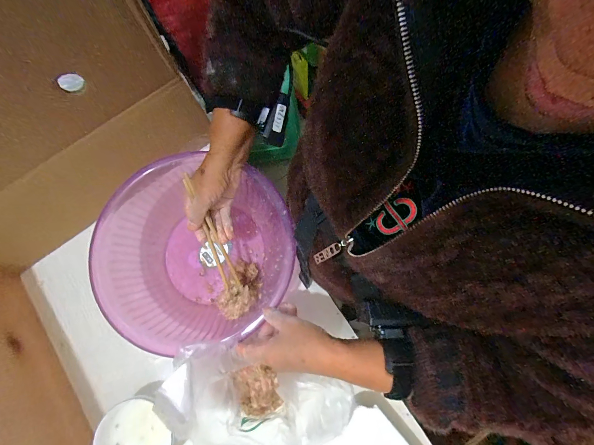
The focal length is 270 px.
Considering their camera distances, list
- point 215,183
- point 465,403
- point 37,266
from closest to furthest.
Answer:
point 465,403, point 215,183, point 37,266

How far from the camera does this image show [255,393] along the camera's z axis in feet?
1.41

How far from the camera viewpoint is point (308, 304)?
0.51 m

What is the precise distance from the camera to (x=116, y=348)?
50.0 centimetres

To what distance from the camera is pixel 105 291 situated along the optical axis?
40.3 cm

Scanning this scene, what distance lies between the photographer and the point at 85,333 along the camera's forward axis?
1.640 ft

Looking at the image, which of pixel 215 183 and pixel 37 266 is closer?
pixel 215 183

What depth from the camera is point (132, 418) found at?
454 mm

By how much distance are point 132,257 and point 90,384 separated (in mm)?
238

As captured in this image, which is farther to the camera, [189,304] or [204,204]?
[189,304]

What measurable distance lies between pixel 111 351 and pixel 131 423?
0.419ft

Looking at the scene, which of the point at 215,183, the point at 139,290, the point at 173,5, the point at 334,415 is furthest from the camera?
the point at 173,5

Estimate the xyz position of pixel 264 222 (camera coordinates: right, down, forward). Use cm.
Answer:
(-6.2, 0.0, 51.0)

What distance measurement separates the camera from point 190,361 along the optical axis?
299 mm

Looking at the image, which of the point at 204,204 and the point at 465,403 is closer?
the point at 465,403

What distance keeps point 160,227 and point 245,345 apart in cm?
29.1

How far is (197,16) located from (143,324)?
83.1 cm

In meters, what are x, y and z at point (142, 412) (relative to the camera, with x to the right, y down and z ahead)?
(-0.266, 0.328, 0.464)

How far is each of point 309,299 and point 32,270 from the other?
517mm

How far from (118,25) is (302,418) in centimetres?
52.2

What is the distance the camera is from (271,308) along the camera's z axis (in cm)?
39.2

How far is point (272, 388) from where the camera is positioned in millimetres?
434

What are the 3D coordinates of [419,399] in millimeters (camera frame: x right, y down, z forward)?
(129, 186, 283)
